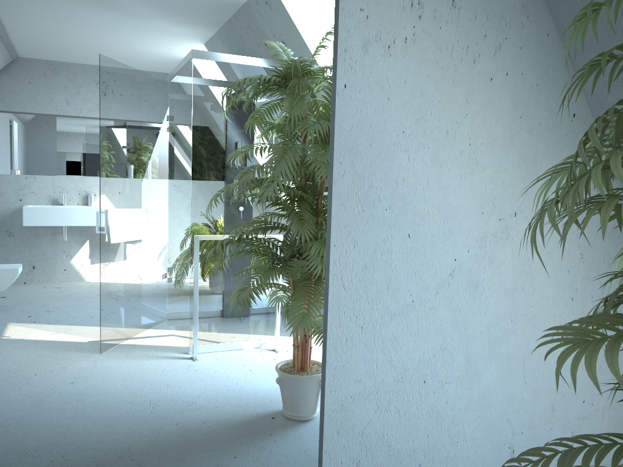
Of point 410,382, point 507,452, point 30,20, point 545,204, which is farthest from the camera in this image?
point 507,452

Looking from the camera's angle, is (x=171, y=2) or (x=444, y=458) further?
(x=444, y=458)

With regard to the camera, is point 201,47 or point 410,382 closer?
point 201,47

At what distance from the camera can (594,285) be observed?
2169 mm

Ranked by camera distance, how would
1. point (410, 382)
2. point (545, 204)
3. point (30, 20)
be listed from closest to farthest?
point (545, 204), point (30, 20), point (410, 382)

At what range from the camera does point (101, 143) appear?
4.61ft

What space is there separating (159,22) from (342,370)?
116 centimetres

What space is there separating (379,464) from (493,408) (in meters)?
0.50

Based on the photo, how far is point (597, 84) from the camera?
6.47 feet

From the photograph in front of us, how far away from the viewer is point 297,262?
1.66 meters

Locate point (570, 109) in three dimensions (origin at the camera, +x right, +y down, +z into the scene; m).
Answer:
(0.97, -0.46, 2.02)

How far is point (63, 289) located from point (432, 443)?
1.34 m

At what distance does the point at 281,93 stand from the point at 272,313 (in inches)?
26.0

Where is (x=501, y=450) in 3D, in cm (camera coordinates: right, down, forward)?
(72, 83, 206)

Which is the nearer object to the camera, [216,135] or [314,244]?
[216,135]

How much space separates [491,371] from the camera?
2.00 metres

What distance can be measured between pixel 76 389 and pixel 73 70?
0.83 m

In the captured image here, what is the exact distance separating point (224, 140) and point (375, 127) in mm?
485

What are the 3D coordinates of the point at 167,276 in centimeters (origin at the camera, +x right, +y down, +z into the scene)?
(-40, 12, 151)

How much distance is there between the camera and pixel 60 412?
143 centimetres

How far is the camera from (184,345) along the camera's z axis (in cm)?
155

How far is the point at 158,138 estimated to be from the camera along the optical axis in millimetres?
1462

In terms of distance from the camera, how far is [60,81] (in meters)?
1.35
